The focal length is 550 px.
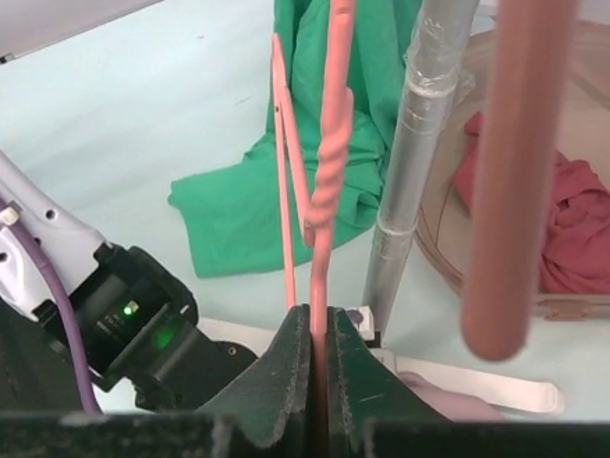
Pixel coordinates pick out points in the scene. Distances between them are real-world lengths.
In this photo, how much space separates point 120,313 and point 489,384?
338 mm

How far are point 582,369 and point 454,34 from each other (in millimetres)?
435

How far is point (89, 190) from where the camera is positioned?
646mm

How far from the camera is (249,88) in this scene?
72.6 centimetres

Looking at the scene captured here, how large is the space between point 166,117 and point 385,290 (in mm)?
448

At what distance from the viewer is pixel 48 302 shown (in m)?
0.316

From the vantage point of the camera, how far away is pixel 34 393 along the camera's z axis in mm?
518

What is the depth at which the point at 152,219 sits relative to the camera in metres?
0.622

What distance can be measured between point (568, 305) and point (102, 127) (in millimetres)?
572

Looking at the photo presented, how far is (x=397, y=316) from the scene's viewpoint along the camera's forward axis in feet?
1.818

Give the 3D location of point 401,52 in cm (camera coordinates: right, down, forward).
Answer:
(9.5, -17.3, 53.8)

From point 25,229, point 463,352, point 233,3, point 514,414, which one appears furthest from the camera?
point 233,3

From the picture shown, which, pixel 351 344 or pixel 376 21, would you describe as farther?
pixel 376 21

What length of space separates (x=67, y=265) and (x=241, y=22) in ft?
1.881

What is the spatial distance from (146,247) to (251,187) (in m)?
0.133

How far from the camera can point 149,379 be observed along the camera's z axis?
12.81 inches

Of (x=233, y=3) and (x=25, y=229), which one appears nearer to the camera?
(x=25, y=229)

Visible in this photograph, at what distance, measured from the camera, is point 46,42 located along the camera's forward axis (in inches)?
33.46

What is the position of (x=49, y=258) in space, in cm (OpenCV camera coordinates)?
(-14.6, 1.7, 31.4)

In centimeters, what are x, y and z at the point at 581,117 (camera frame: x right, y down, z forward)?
(35.3, -14.2, 68.5)

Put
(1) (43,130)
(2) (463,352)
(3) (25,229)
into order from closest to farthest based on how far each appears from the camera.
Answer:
(3) (25,229) < (2) (463,352) < (1) (43,130)

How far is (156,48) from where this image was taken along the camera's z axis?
0.772 meters

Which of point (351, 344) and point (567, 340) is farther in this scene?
point (567, 340)
